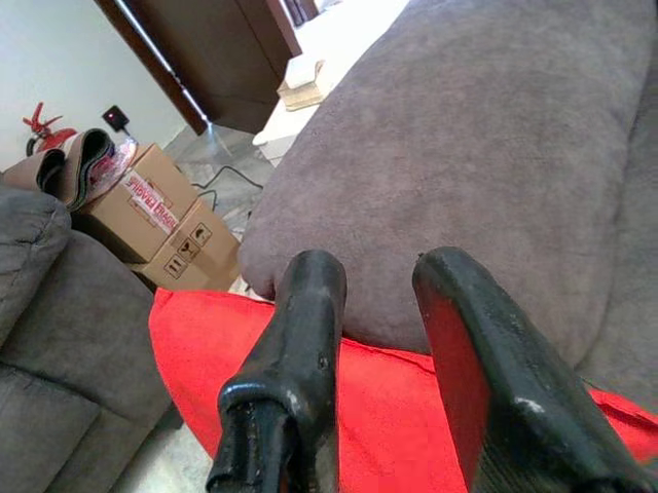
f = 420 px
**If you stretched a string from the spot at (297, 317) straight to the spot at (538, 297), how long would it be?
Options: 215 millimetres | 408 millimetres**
215 millimetres

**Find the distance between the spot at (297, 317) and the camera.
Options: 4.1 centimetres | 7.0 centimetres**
7.0 centimetres

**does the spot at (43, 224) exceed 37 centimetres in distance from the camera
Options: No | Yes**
Yes

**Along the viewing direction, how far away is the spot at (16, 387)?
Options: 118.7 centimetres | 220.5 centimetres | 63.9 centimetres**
63.9 centimetres

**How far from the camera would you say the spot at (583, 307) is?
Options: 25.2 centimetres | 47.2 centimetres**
25.2 centimetres

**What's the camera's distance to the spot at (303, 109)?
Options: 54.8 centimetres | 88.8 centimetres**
88.8 centimetres

